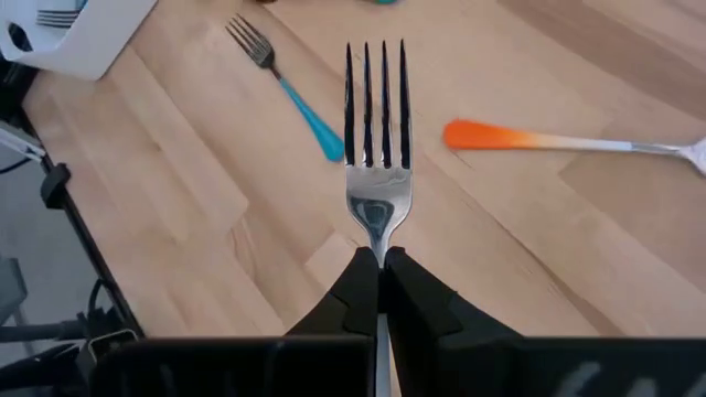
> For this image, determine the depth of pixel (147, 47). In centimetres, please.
That's 40.8 centimetres.
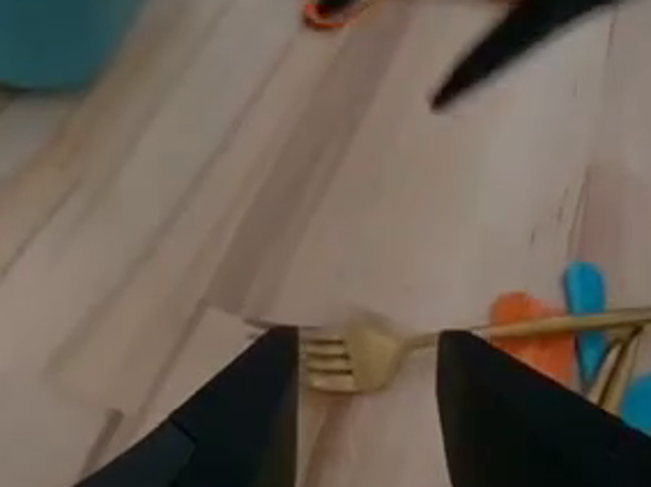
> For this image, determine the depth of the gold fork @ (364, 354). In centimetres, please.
That's 27.3 centimetres.
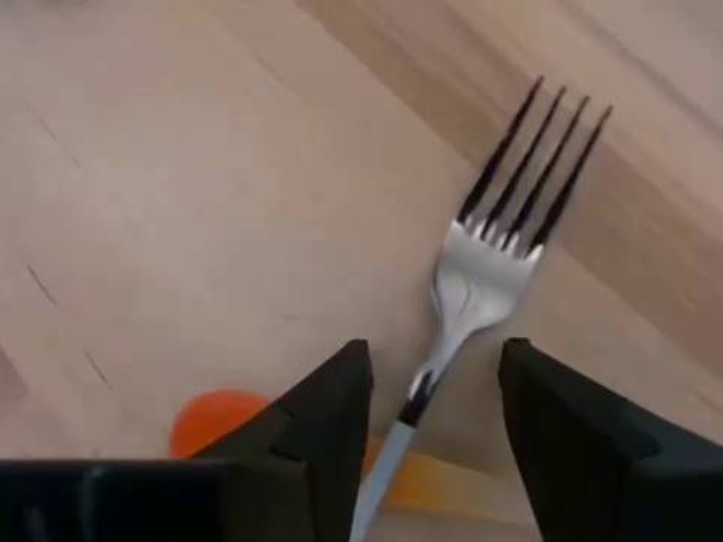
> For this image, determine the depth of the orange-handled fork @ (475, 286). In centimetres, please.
That's 11.1 centimetres.
